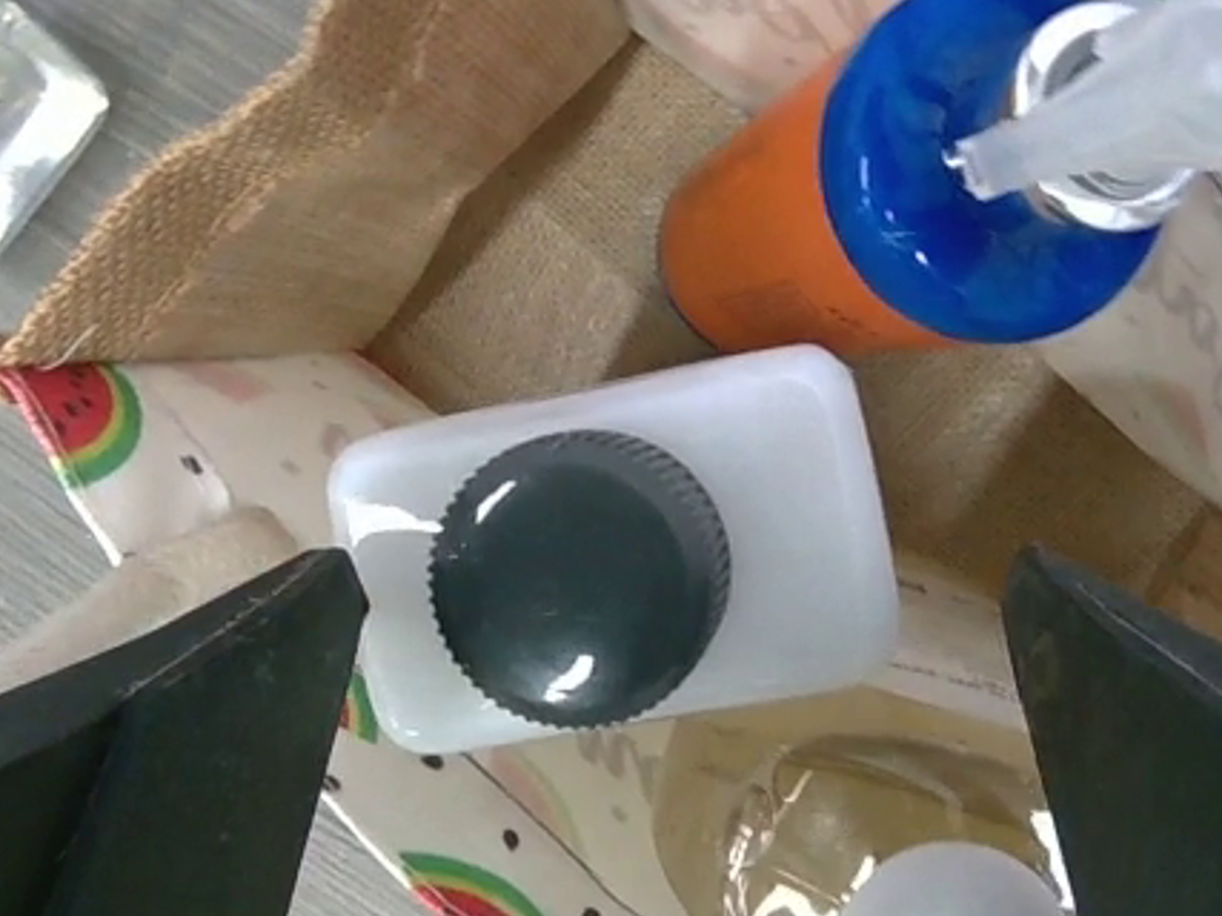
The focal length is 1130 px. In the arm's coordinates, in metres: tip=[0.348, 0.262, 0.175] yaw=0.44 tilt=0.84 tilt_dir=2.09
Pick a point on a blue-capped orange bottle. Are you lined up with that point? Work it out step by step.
Blue-capped orange bottle: pixel (968, 181)
Where the gripper would land if lowered straight down: (678, 571)
Error right in the image ≈ 0.039 m
Error up in the image ≈ 0.052 m
Image right, in the arm's axes = (cos(yaw), sin(yaw)) = (cos(0.44), sin(0.44)) = (0.905, 0.426)
Image up, in the arm's axes = (-sin(yaw), cos(yaw)) = (-0.426, 0.905)
Move = error right × image right + error up × image up = 0.039 × (0.905, 0.426) + 0.052 × (-0.426, 0.905) = (0.013, 0.064) m
Goal = tip + move = (0.348, 0.262) + (0.013, 0.064) = (0.361, 0.326) m
Length of the move = √(0.013² + 0.064²) = 0.065 m
Lined up (within 0.02 m)? 0.065 ≥ 0.02, so no
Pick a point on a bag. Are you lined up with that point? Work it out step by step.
Bag: pixel (419, 216)
Where the gripper would land if lowered straight down: (678, 571)
Error right in the image ≈ -0.065 m
Error up in the image ≈ 0.062 m
Image right, in the arm's axes = (cos(yaw), sin(yaw)) = (cos(0.44), sin(0.44)) = (0.905, 0.426)
Image up, in the arm's axes = (-sin(yaw), cos(yaw)) = (-0.426, 0.905)
Move = error right × image right + error up × image up = -0.065 × (0.905, 0.426) + 0.062 × (-0.426, 0.905) = (-0.085, 0.028) m
Goal = tip + move = (0.348, 0.262) + (-0.085, 0.028) = (0.263, 0.290) m
Length of the move = √((-0.085)² + 0.028²) = 0.089 m
Lined up (within 0.02 m)? 0.089 ≥ 0.02, so no
